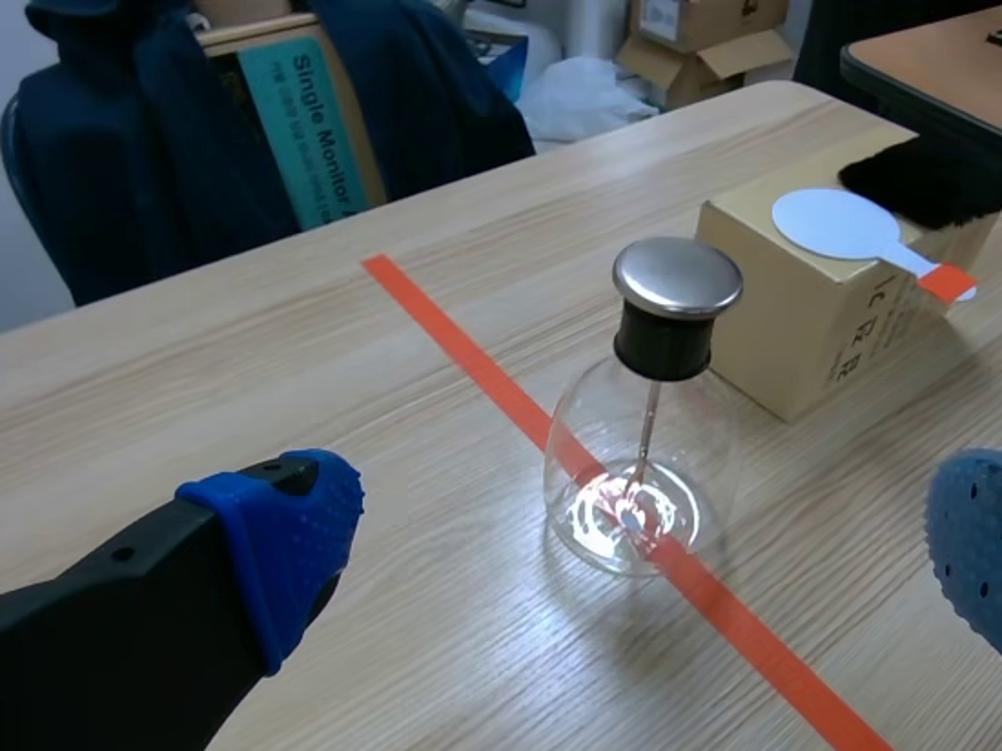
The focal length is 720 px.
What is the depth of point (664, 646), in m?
0.335
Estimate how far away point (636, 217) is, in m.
0.576
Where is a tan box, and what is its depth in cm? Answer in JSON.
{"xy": [689, 26], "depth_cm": 205.1}
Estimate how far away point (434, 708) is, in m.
0.311
